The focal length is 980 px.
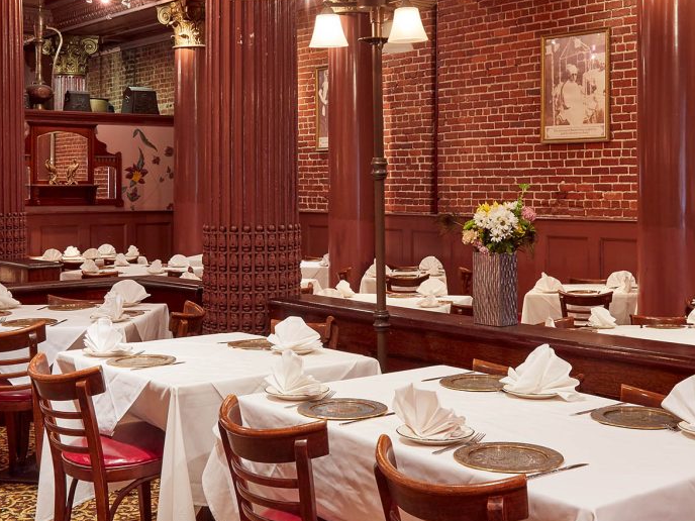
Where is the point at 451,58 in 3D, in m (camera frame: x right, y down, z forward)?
(1.17, -2.28, 10.82)

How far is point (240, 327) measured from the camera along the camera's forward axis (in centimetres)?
543

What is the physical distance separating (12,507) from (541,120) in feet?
21.7

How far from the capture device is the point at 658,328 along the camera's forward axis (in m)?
5.69

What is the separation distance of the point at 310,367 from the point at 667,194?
426cm

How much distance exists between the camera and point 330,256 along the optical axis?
10464 millimetres

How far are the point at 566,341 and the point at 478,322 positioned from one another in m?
0.51

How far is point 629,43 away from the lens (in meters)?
9.07

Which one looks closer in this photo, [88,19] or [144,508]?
[144,508]

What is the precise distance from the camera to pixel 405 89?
37.3 feet

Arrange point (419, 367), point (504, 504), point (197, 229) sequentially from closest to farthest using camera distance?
1. point (504, 504)
2. point (419, 367)
3. point (197, 229)

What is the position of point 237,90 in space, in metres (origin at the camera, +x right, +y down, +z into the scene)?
(-0.60, -0.93, 5.29)

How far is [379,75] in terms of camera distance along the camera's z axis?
4156mm

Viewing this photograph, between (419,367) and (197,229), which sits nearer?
(419,367)

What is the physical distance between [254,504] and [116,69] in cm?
1606

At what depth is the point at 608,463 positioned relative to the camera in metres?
2.56

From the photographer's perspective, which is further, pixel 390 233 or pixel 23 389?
pixel 390 233

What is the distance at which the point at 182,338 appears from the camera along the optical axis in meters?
5.01

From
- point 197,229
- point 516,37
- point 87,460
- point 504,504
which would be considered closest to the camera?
point 504,504

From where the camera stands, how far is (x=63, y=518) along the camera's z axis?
404 centimetres

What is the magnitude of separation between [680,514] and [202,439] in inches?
74.6

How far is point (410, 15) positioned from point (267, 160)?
1.55 m

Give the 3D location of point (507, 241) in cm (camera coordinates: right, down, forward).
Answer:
(72, -9, 440)
